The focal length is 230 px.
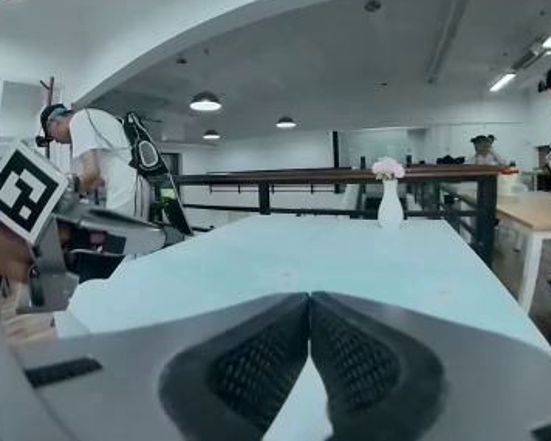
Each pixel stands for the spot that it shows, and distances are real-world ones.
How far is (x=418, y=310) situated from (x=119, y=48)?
3.19 metres

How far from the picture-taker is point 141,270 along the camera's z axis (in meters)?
0.64

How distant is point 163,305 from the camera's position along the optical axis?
0.47 m

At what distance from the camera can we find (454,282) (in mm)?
433

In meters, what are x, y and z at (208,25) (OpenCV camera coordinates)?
(-0.554, -1.405, 1.359)

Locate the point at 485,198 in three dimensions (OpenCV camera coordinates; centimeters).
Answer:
(99.2, -6.5, 85.7)

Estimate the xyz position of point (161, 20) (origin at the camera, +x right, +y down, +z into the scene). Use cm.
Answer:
(-109.1, -170.1, 155.2)

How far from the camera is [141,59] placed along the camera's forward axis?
5.845 ft

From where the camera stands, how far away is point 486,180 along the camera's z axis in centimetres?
83.4

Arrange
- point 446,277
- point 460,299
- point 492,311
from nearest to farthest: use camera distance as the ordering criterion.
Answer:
1. point 492,311
2. point 460,299
3. point 446,277

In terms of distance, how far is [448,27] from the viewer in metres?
2.30

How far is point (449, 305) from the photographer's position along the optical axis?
36.4 centimetres

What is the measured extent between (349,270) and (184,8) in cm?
221.4

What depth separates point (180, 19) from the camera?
4.723 ft

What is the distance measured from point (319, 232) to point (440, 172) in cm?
65.5

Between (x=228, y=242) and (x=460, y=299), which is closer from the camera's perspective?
(x=460, y=299)

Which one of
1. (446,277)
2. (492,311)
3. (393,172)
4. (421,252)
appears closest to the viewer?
(492,311)

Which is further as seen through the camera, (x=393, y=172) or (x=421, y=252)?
(x=393, y=172)

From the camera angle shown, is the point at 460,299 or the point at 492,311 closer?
the point at 492,311

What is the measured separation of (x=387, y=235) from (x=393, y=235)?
0.91 inches

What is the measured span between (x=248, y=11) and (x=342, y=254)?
5.391 feet

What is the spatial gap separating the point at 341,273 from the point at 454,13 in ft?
13.62

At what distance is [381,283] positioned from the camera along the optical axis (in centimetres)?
49.1
